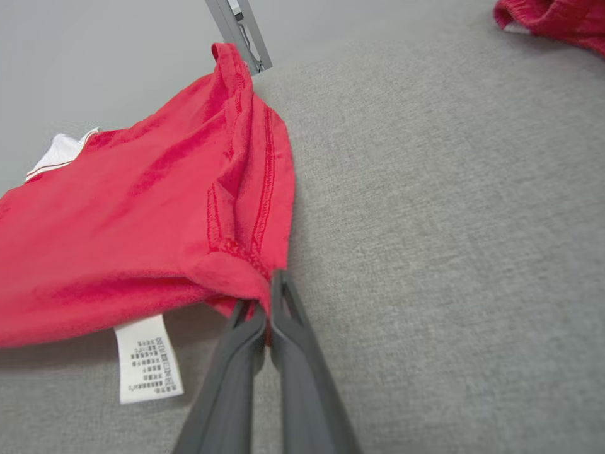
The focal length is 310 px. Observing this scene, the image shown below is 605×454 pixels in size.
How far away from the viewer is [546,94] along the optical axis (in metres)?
0.168

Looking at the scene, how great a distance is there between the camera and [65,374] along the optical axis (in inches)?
5.76

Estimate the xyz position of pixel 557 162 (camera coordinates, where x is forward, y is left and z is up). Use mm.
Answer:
(139, -104, 26)

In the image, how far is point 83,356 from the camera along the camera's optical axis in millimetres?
150

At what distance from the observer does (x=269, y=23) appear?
0.608 meters

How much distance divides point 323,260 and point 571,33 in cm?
18.6

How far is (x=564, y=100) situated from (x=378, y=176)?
3.64 inches

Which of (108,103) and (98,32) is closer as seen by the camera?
(98,32)

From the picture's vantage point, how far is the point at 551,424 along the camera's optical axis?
87 millimetres

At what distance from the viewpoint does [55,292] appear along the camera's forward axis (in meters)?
0.153

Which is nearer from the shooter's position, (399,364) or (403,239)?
(399,364)

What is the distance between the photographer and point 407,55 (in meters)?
0.248

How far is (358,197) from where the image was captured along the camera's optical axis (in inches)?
6.27

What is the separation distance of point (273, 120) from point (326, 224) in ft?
0.360

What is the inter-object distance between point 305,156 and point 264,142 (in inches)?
1.10

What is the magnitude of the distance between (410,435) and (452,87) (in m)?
0.185

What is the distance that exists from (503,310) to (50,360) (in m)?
0.221

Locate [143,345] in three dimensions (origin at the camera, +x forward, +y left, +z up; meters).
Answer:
(0.125, 0.069, -0.052)

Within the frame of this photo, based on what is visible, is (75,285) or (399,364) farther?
(75,285)

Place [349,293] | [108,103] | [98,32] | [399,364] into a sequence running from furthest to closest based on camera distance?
[108,103], [98,32], [349,293], [399,364]

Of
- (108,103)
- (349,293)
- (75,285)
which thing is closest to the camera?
(349,293)

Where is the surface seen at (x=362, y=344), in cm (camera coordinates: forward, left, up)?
(11.5, -2.2, -4.3)

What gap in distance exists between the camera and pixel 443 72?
0.212 m
